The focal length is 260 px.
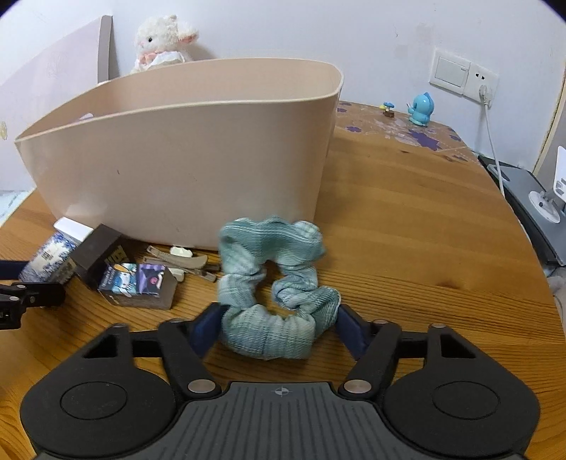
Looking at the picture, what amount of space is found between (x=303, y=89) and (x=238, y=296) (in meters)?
0.239

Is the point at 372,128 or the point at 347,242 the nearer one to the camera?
the point at 347,242

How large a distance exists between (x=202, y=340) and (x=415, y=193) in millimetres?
264

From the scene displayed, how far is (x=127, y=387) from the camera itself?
0.051 meters

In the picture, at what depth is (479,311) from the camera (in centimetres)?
16.3

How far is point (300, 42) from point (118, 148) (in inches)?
19.75

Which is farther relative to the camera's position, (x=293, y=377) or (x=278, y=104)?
(x=293, y=377)

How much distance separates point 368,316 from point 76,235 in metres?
0.235

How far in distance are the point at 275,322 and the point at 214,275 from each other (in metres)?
0.077

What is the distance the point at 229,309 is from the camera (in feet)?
0.429

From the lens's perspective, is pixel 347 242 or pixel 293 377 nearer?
pixel 293 377

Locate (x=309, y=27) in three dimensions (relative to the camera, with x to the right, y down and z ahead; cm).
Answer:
(5.8, -45.2, 40.1)

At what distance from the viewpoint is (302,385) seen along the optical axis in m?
0.059

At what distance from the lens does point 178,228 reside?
0.567 feet

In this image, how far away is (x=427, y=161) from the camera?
32.5 centimetres

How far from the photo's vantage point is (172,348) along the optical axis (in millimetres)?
75

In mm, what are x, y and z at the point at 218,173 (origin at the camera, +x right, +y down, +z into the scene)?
(-33, -39, 132)

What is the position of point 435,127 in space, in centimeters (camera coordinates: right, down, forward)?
(32.4, -25.4, 44.5)

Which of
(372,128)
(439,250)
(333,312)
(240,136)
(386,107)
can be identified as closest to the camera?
(240,136)

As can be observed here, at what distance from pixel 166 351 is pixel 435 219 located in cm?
26.0

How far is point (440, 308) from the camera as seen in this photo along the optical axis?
0.547 feet

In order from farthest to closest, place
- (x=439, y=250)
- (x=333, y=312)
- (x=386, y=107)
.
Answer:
(x=386, y=107)
(x=439, y=250)
(x=333, y=312)

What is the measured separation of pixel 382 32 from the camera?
1.226ft
